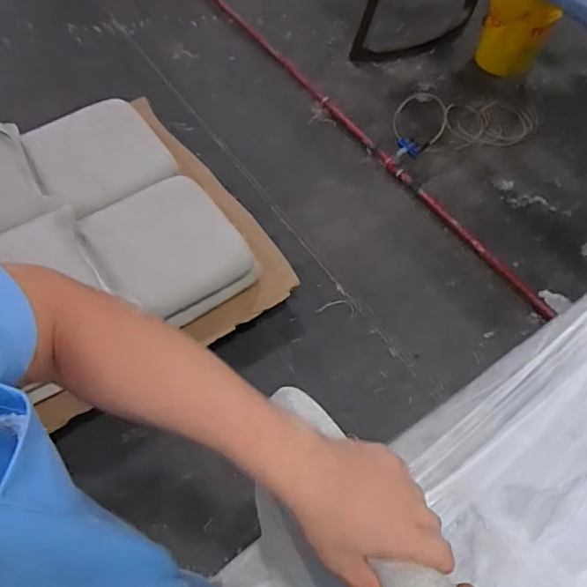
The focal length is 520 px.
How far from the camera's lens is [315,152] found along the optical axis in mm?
2141

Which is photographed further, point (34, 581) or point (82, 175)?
point (82, 175)

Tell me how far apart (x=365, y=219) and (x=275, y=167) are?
0.431 meters

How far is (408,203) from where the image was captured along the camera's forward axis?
1.976m

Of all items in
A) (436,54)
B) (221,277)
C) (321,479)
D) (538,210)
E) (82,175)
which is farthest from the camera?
(436,54)

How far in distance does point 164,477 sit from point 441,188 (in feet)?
4.809

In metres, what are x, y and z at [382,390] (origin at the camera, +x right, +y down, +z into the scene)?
(0.275, 0.300, 1.616)

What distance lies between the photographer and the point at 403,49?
255.8 centimetres

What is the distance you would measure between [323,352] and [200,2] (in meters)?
1.935

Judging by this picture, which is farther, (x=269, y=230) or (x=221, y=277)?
(x=269, y=230)

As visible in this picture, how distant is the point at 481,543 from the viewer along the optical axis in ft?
2.522

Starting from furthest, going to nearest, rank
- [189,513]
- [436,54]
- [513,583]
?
[436,54] > [189,513] > [513,583]

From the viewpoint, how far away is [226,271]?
5.043ft

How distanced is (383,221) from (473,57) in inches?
44.50

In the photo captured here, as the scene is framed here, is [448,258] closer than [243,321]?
No

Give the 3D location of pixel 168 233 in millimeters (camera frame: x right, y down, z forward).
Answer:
(-373, -181, 1557)

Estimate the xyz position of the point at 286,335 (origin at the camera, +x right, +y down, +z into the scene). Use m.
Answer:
(-0.025, 0.137, 1.707)

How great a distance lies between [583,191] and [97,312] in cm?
218.9

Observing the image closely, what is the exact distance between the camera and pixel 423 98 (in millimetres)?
2329

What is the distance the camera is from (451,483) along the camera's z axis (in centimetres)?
81.6

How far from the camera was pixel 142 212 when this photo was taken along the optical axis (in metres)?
1.577

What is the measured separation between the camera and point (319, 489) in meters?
0.392

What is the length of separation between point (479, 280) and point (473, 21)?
140.0cm
